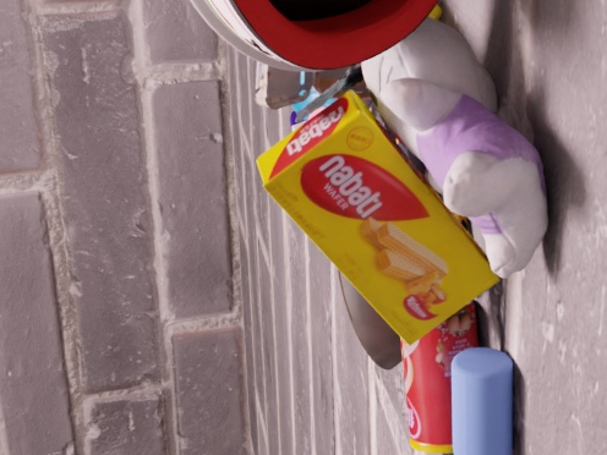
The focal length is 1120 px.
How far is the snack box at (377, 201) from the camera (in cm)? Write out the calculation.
Edges: (298, 124), (451, 317)
Physical size across the view ≈ 18.8 cm
Apparent size = √((451 − 298)² + (317 − 124)²) = 246 px
Depth = focal length × physical size / apparent size = 1120 × 18.8 / 246 = 85.6 cm
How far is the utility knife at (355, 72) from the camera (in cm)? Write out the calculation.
Edges: (291, 106), (443, 7)
Physical size across the view ≈ 14.4 cm
Apparent size = √((443 − 291)² + (106 − 7)²) = 181 px
Depth = focal length × physical size / apparent size = 1120 × 14.4 / 181 = 89.1 cm
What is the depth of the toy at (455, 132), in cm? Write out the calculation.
Edges: (394, 45), (539, 247)
Physical size across the view ≈ 17.8 cm
Apparent size = √((539 − 394)² + (247 − 45)²) = 249 px
Depth = focal length × physical size / apparent size = 1120 × 17.8 / 249 = 80.1 cm
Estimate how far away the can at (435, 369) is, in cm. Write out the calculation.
Edges: (469, 304), (431, 454)
Physical size across the view ≈ 13.2 cm
Apparent size = √((469 − 431)² + (454 − 304)²) = 155 px
Depth = focal length × physical size / apparent size = 1120 × 13.2 / 155 = 95.4 cm
